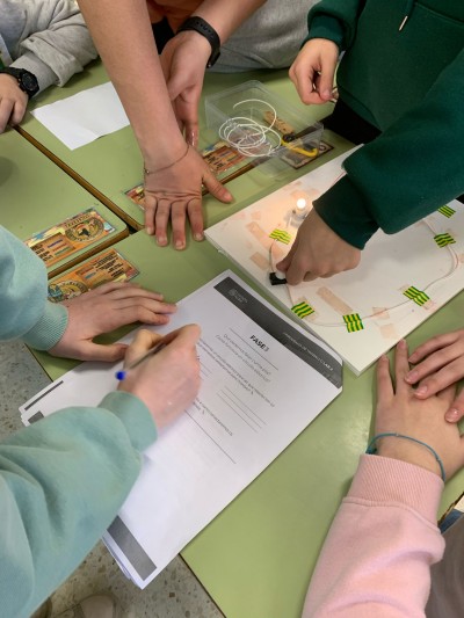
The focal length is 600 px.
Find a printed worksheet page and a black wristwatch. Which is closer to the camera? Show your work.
Printed worksheet page: at (217, 422), depth: about 55.6 cm
Black wristwatch: at (207, 35), depth: about 79.8 cm
Compare the depths: 55.6 < 79.8
Answer: printed worksheet page
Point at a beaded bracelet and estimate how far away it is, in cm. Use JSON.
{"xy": [417, 441], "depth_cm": 53.5}
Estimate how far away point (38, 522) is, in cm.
44.2
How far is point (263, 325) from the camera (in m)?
0.622
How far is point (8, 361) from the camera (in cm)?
109.5
